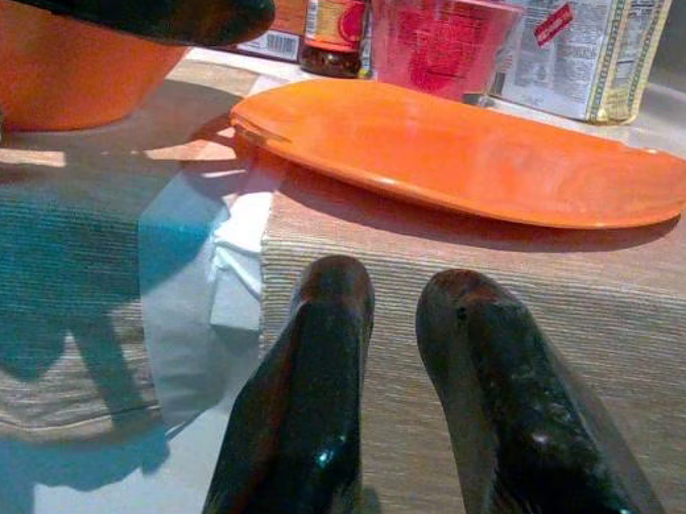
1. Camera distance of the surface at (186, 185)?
7.9 inches
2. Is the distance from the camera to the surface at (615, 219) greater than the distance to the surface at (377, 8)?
no
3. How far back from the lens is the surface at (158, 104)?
11.7 inches
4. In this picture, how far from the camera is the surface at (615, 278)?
7.1 inches
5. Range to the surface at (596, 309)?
6.9 inches
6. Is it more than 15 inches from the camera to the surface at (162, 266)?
no
